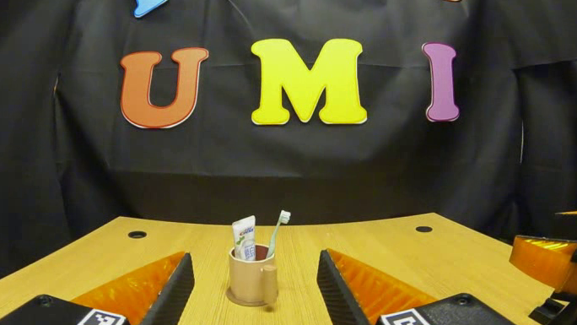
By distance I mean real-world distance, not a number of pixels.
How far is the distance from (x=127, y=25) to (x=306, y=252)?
3.244ft

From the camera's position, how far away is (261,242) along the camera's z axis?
670mm

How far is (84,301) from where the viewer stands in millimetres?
72

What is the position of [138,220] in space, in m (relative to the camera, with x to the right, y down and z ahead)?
(-0.456, 0.214, 0.726)

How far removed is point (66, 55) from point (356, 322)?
39.61 inches

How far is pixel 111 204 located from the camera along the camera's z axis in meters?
0.729

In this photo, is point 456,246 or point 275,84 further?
point 275,84

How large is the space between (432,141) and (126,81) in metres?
1.007

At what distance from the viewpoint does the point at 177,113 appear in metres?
0.737

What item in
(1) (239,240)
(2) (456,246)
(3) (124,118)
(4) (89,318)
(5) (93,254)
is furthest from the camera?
(3) (124,118)

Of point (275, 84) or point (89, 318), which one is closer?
point (89, 318)

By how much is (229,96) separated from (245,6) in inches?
14.55

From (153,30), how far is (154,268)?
2.991 feet

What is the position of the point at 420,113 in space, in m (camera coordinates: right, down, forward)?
(0.421, -0.166, 0.769)

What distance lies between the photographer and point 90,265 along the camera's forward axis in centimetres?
39.9

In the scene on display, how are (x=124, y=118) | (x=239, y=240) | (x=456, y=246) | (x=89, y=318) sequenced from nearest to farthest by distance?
(x=89, y=318) → (x=239, y=240) → (x=456, y=246) → (x=124, y=118)

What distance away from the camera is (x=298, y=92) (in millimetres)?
766

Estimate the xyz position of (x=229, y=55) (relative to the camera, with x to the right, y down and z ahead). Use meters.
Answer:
(-0.176, -0.374, 0.756)

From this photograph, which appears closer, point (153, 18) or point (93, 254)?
point (93, 254)

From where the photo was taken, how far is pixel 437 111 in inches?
30.22

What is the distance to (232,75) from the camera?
2.493 feet

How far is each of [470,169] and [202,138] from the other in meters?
0.881

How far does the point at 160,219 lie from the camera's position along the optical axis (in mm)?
764
